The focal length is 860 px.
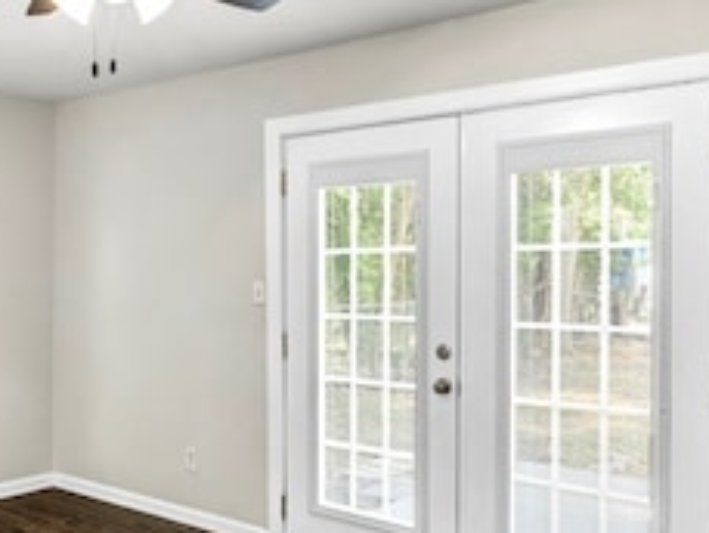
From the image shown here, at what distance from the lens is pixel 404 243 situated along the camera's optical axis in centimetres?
390

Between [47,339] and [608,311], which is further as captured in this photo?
[47,339]

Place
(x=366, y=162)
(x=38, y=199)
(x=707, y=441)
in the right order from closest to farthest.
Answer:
(x=707, y=441)
(x=366, y=162)
(x=38, y=199)

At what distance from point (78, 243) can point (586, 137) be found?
2972 millimetres

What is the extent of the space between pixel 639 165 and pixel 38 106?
3418 millimetres

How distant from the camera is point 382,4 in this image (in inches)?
139

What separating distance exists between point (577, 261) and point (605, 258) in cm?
10

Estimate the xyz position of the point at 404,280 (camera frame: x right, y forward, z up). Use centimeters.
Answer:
(18, 390, -6)

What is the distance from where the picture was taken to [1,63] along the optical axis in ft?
13.4

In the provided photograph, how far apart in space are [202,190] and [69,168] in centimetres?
112

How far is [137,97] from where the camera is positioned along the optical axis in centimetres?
481

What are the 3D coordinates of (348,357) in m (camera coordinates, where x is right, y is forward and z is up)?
(-0.06, 4.07, -0.42)

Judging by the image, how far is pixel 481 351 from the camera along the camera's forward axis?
3668 mm

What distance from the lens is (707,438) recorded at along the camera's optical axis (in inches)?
129

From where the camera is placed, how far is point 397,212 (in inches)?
154

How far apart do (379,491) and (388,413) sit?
35 centimetres

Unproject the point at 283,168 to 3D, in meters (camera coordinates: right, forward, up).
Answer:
(-0.37, 4.26, 0.47)

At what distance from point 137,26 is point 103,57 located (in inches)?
21.8

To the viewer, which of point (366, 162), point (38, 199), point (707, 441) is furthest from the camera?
point (38, 199)

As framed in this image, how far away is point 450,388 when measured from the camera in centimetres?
374

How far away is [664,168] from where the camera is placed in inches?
133

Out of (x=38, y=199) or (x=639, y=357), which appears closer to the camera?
(x=639, y=357)

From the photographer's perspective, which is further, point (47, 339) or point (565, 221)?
point (47, 339)
